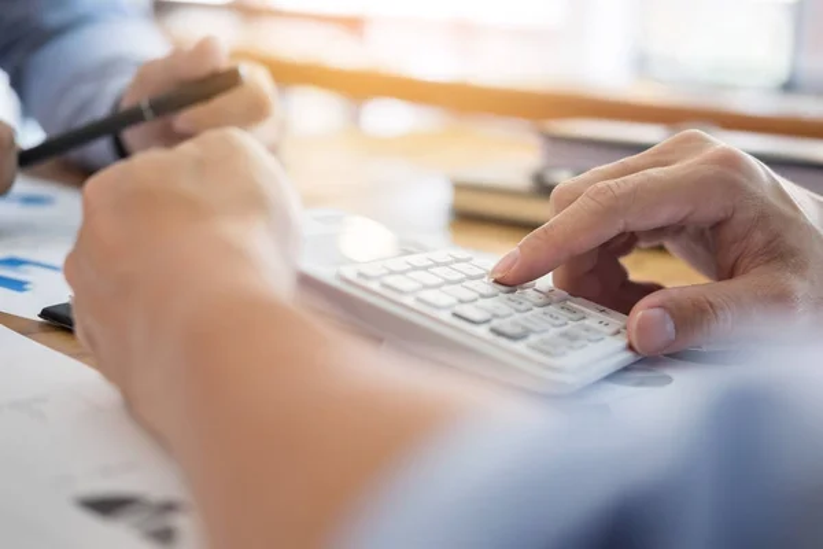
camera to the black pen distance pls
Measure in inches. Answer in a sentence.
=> Along the camera's viewing axis, the black pen is 32.7 inches out.
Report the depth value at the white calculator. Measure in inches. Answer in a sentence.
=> The white calculator sits 22.2 inches from the camera.
